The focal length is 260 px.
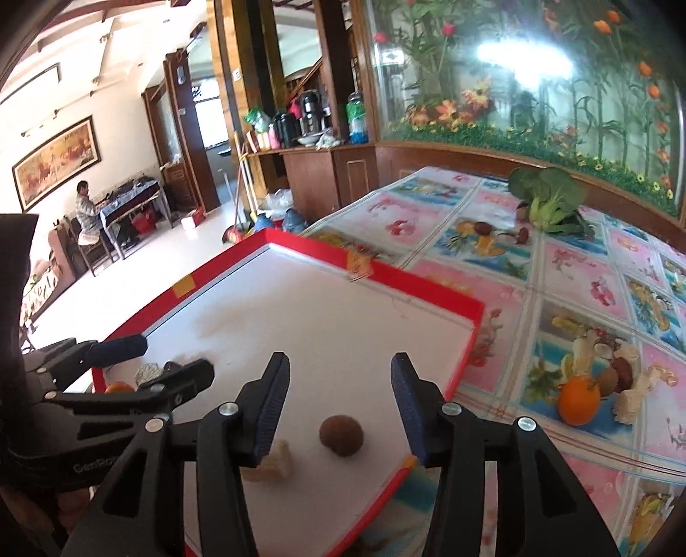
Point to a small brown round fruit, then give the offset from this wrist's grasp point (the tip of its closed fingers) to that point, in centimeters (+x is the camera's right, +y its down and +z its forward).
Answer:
[342, 435], offset (0.0, 4.5, 0.2)

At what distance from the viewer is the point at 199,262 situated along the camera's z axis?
6.751 feet

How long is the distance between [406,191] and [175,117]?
3695 millimetres

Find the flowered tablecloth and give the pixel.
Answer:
(579,279)

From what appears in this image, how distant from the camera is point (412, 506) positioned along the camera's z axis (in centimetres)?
10.5

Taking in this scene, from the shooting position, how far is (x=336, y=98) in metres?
1.236

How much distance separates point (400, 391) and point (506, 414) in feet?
0.345

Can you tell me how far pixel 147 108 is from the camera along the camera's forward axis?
2.805 metres

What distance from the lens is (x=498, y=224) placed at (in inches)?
13.50

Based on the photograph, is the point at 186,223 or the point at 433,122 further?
the point at 186,223

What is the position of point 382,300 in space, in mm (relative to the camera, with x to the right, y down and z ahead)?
(38, 10, 233)

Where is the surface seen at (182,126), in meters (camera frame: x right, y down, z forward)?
(-2.048, -2.117, 2.486)

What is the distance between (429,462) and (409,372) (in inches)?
1.59

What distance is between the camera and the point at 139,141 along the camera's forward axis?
3053 mm

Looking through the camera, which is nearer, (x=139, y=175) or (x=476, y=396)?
(x=476, y=396)

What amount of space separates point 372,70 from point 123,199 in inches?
128.56

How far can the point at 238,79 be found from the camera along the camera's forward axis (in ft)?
4.641

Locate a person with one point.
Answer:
[86,210]

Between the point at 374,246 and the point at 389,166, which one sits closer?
the point at 374,246

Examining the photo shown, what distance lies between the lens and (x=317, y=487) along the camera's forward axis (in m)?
0.117
